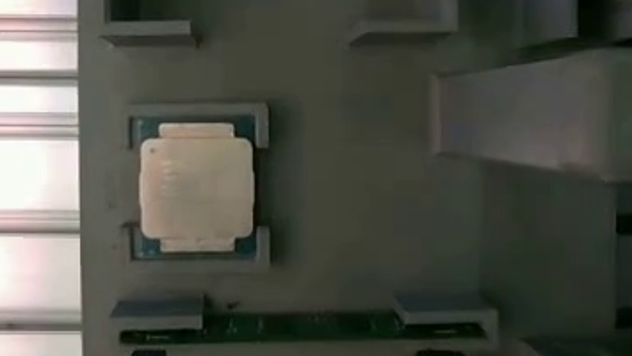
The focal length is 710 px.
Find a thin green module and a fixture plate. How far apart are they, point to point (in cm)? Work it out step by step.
Thin green module: pixel (305, 328), depth ≈ 27.1 cm
Fixture plate: pixel (340, 97), depth ≈ 28.2 cm
Offset across the image ≈ 9.0 cm
Depth offset = 28.2 − 27.1 = 1.1 cm
Straight-line distance = √(offset across the image² + depth offset²) = √(9.0² + 1.1²) = 9.1 cm
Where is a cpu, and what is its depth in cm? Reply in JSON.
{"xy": [200, 187], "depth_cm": 26.7}
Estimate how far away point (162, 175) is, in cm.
26.6
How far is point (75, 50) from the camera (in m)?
0.286
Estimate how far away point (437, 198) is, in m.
0.284
